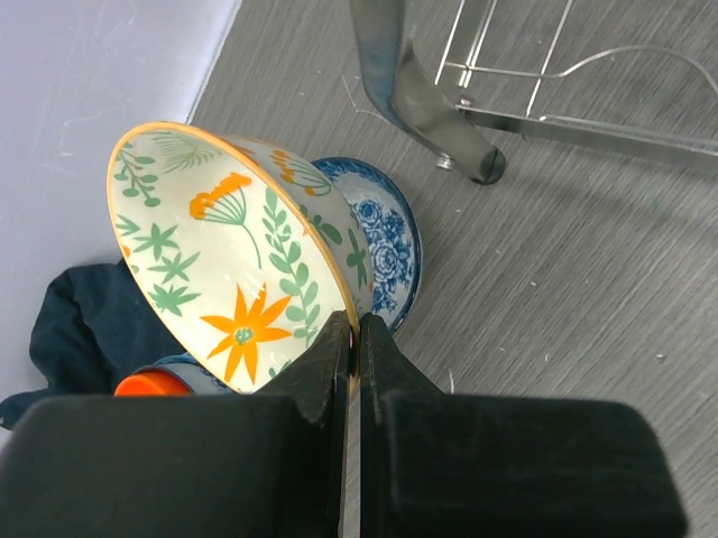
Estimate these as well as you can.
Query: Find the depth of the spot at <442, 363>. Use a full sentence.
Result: The range from the camera to the spot at <442, 363> is 28.1 cm.
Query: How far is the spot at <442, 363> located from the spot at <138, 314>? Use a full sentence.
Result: As the crow flies, the spot at <442, 363> to the spot at <138, 314> is 26.5 cm.
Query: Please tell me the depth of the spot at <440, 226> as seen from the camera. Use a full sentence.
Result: The camera is separated from the spot at <440, 226> by 28.1 cm.
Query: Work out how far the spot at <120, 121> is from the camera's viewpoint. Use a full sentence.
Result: From where the picture was taken, the spot at <120, 121> is about 38.5 cm away.
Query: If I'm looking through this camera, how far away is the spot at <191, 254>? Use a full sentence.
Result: The spot at <191, 254> sits 18.8 cm from the camera.
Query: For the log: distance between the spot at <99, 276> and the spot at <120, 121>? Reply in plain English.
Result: Straight-line distance, the spot at <99, 276> to the spot at <120, 121>: 15.0 cm.
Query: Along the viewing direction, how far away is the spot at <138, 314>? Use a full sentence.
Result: The camera sees the spot at <138, 314> at a depth of 38.0 cm.
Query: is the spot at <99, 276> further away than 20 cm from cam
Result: Yes
